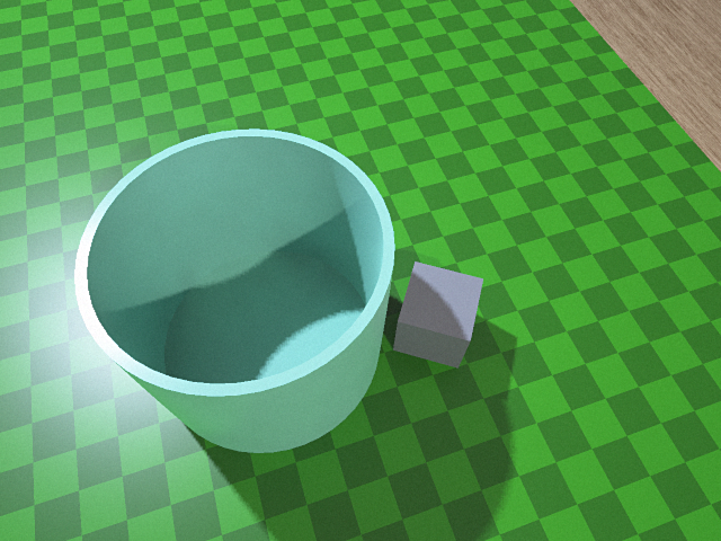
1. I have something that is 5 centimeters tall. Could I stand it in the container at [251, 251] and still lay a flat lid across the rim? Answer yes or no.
Yes.
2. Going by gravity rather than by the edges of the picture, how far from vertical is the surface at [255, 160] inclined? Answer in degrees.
Approximately 1°.
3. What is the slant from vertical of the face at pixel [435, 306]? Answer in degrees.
Approximately 90°.
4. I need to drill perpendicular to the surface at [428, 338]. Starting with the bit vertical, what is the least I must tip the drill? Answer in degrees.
Approximately 90°.
